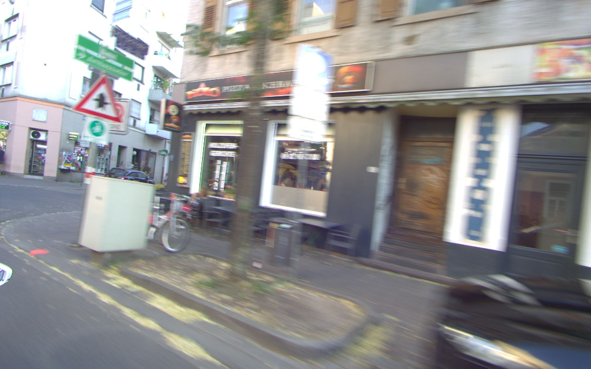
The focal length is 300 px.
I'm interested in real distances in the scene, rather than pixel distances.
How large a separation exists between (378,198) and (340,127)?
5.84ft

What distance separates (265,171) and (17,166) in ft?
59.8

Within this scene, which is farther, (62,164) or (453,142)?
(62,164)

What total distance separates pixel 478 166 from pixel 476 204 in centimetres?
67

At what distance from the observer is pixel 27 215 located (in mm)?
8183

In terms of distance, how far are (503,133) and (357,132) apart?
8.87 ft

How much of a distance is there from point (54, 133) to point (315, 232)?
18.9 m

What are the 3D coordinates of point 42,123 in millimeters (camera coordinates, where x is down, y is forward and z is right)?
(-3979, 18070, -15103)

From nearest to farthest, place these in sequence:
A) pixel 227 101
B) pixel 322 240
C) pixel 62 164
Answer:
pixel 227 101 < pixel 322 240 < pixel 62 164

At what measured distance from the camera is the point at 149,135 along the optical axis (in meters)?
26.6

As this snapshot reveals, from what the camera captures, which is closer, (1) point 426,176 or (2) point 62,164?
(1) point 426,176

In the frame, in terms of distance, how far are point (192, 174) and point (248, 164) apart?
6.28 metres

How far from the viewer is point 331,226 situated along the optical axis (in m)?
6.74

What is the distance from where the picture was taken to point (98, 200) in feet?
15.1

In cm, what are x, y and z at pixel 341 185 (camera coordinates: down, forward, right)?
(-16, 690, 101)

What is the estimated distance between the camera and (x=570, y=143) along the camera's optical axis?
7.33 m

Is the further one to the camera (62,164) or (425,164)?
(62,164)

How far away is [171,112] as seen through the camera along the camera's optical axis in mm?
9406

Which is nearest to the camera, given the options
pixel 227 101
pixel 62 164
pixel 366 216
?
pixel 227 101

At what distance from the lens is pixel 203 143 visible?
9.73 m

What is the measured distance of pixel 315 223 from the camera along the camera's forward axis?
693 cm

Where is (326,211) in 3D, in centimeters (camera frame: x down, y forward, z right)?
(41, 707, 69)

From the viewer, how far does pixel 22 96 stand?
17.6 meters
